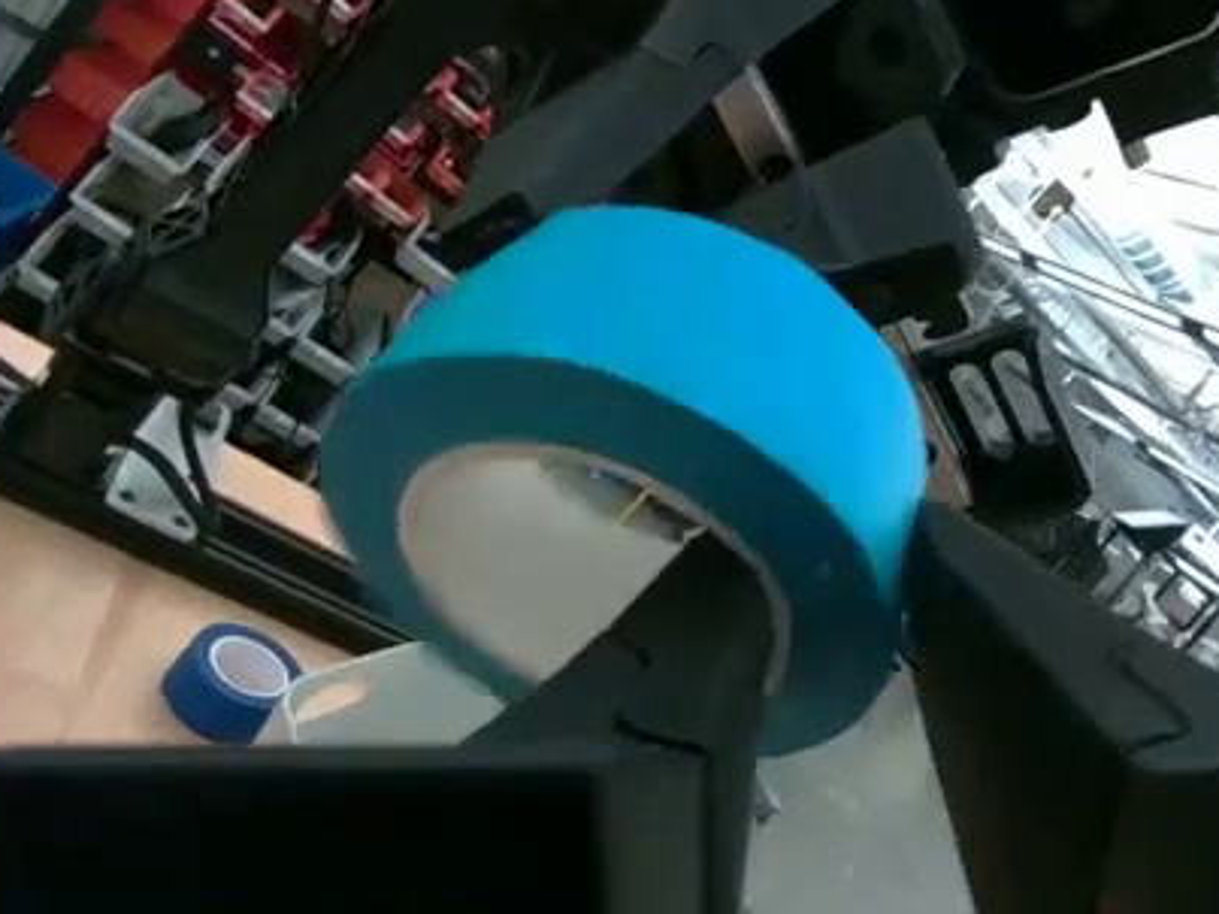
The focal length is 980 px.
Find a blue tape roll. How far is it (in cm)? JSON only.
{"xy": [642, 343], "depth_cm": 8.7}
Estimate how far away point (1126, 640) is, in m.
0.072
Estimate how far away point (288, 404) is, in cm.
218.4
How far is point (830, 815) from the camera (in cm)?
323.5
